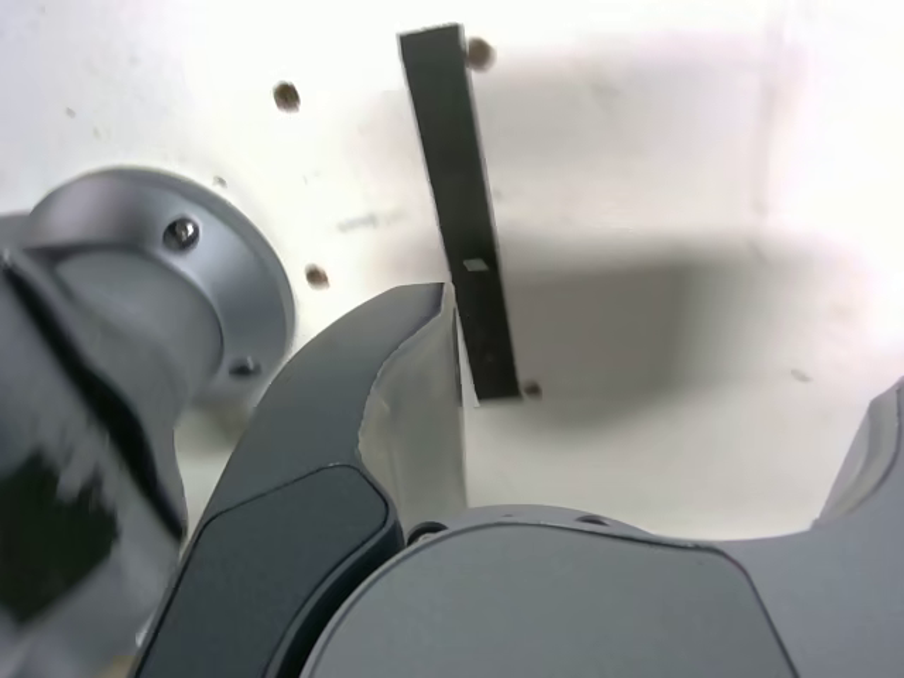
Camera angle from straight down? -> 34 degrees
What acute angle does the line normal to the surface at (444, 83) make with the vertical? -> 1 degree
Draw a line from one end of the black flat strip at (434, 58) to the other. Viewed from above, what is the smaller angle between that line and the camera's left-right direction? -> 79 degrees
